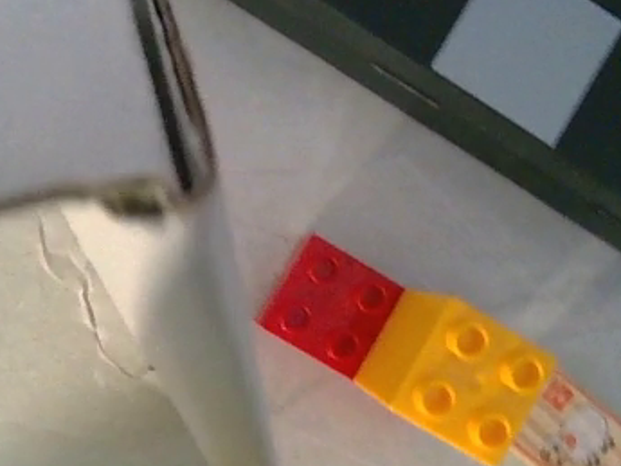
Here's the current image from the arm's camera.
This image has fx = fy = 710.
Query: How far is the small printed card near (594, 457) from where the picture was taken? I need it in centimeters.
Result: 23 centimeters or so.
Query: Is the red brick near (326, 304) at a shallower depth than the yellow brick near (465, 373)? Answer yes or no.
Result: No.
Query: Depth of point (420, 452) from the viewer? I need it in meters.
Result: I'd say 0.23 meters.
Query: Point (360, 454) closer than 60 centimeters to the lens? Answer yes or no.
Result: Yes.
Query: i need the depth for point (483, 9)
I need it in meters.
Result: 0.20 meters or so.
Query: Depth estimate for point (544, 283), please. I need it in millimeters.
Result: The depth is 240 millimeters.
